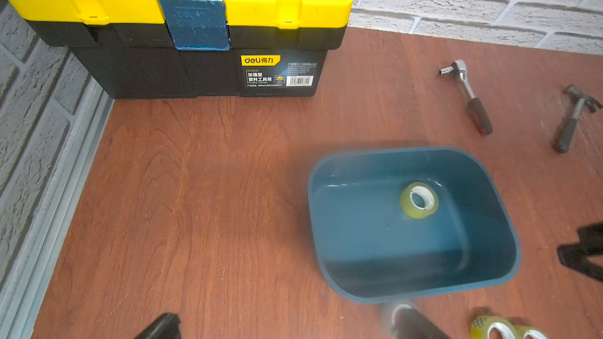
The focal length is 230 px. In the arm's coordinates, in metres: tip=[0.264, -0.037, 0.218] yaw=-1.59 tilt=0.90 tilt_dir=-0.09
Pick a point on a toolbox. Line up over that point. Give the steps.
Toolbox: pixel (165, 34)
Spot straight below the gripper: (275, 304)
Gap right in the picture ≈ -0.140 m
Gap up in the picture ≈ 0.272 m
Picture right, in the arm's axes = (cos(yaw), sin(yaw)) = (cos(-1.59), sin(-1.59)) = (-0.019, -1.000)
Picture up, in the arm's axes = (-sin(yaw), cos(yaw)) = (1.000, -0.019)
Move = gap right · picture right + gap up · picture up = -0.140 · (-0.019, -1.000) + 0.272 · (1.000, -0.019) = (0.275, 0.135) m
Target = tip + move = (0.264, -0.037) + (0.275, 0.135) = (0.539, 0.098) m
Length of the move = √(0.275² + 0.135²) = 0.306 m
Lined up to begin with (within 0.02 m)? 0.306 ≥ 0.02, so no
